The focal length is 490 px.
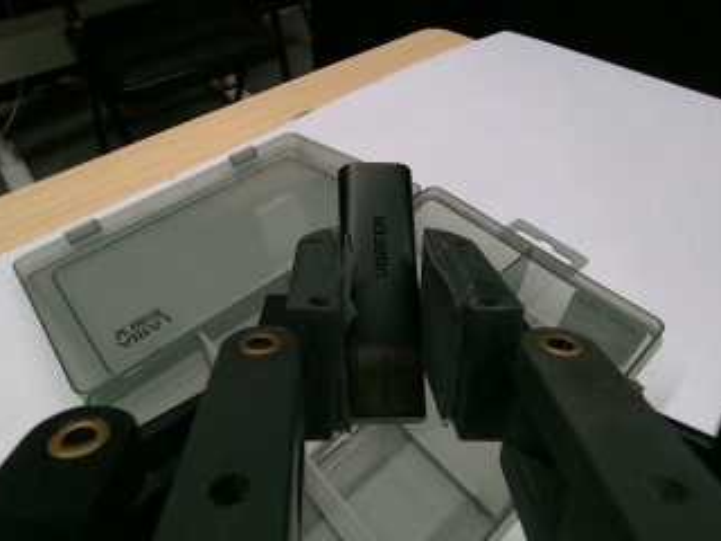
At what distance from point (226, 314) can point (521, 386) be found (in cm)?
16.0

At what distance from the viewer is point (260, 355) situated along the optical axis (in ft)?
0.227

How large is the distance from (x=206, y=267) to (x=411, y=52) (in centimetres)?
36.3

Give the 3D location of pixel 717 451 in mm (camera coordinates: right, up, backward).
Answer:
(45, -23, -62)

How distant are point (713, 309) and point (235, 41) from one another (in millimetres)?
1049

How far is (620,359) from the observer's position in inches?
8.66

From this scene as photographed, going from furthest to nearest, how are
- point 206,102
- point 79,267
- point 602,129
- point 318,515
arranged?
1. point 206,102
2. point 602,129
3. point 79,267
4. point 318,515

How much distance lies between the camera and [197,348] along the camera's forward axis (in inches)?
8.22

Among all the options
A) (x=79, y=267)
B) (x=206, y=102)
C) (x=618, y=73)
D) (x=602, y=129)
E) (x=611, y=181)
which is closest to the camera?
(x=79, y=267)

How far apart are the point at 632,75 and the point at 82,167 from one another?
0.481 m

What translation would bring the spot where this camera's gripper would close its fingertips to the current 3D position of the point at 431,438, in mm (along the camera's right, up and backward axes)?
(23, -63, -92)

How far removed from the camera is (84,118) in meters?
1.570

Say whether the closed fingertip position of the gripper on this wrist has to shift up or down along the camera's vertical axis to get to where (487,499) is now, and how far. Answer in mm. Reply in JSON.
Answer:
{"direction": "down", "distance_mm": 82}

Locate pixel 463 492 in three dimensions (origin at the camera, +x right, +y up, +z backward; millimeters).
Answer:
(41, -88, -195)

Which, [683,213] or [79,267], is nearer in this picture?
[79,267]

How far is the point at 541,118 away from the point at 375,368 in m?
0.361

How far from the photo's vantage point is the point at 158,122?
1.471m

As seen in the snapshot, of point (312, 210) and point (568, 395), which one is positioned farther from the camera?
point (312, 210)

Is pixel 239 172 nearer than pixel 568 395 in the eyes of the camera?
No

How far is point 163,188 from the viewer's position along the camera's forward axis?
33.0 cm

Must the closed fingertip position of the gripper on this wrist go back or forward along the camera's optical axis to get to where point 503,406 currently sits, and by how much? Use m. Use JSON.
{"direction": "back", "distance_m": 0.032}

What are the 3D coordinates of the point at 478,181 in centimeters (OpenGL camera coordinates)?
(8.1, 6.1, -33.7)

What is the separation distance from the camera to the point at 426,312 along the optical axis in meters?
0.094

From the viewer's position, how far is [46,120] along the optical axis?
1.569 metres

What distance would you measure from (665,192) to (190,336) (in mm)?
313

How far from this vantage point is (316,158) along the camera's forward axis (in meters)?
0.338

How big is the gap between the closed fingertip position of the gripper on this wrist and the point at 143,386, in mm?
134
